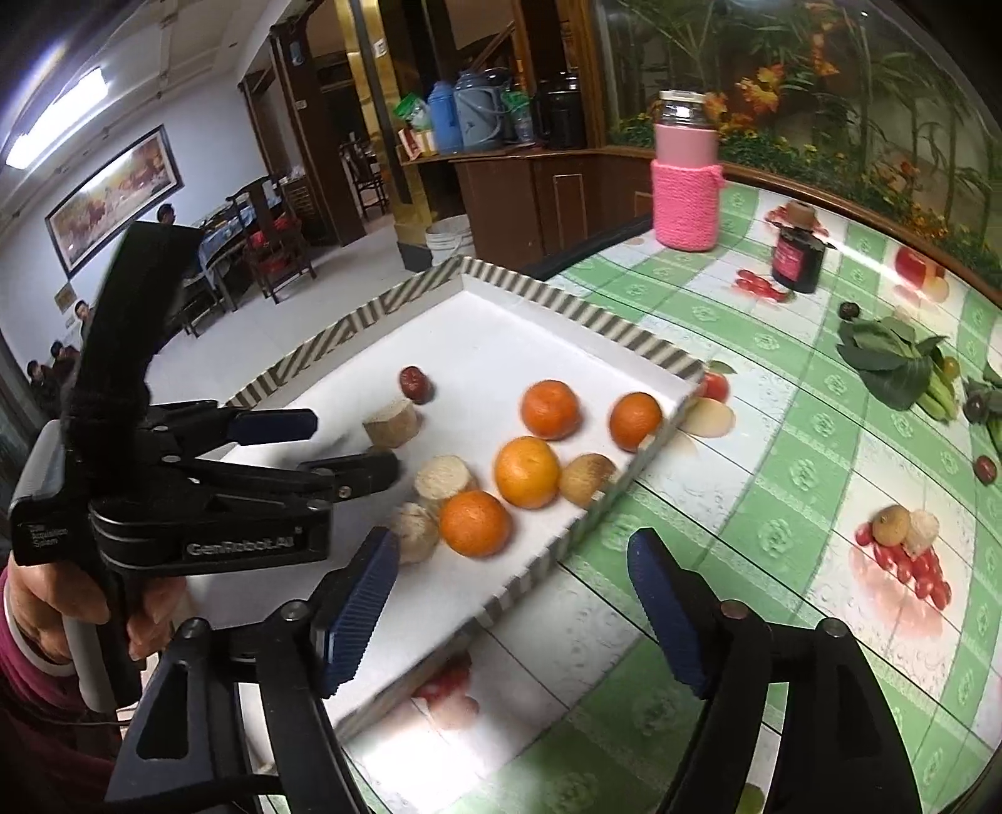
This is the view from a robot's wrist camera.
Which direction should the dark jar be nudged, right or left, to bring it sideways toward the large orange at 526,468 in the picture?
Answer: Left
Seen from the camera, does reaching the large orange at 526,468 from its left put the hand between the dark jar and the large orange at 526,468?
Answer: No
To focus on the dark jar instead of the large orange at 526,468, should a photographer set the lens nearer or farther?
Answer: Farther
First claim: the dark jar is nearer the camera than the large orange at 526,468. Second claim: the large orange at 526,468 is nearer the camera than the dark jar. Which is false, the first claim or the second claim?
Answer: The first claim
